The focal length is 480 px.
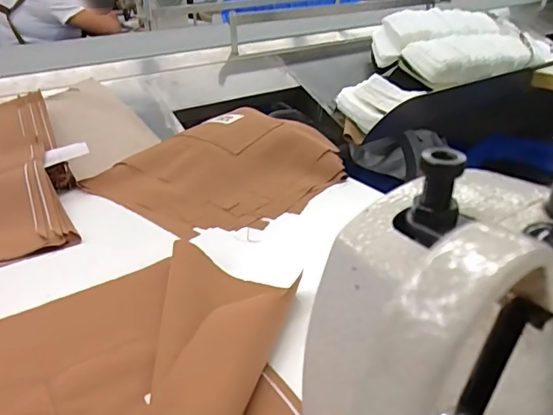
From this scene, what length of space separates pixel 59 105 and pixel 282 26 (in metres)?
0.603

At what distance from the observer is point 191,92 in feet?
3.414

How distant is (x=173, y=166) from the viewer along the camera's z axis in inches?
25.10

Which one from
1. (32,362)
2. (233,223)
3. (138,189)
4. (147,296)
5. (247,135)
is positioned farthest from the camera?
(247,135)

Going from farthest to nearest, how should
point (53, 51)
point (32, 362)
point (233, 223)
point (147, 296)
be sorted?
point (53, 51) > point (233, 223) > point (147, 296) > point (32, 362)

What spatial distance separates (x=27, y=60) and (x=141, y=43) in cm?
29.6

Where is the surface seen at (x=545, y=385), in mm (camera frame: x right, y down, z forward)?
(46, 30, 84)

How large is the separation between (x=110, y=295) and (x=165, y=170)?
0.239 meters

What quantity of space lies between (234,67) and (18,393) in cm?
89.9

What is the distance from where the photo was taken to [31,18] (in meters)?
1.835

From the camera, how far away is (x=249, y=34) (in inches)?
45.51

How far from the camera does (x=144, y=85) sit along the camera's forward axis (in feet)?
3.248

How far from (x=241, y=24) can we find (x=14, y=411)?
0.978 m

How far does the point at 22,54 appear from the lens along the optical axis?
1196mm

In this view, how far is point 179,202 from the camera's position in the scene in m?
0.583

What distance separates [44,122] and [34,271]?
16.25 inches

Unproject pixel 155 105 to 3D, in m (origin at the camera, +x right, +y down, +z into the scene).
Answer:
(-0.246, -0.206, 0.955)

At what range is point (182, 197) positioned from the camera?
589 mm

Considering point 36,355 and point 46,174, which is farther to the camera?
point 46,174

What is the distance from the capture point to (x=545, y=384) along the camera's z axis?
0.275 ft

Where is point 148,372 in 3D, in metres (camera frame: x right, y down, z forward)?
(-0.097, 0.124, 0.355)

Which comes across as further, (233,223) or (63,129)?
(63,129)

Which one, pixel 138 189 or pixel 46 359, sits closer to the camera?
pixel 46 359
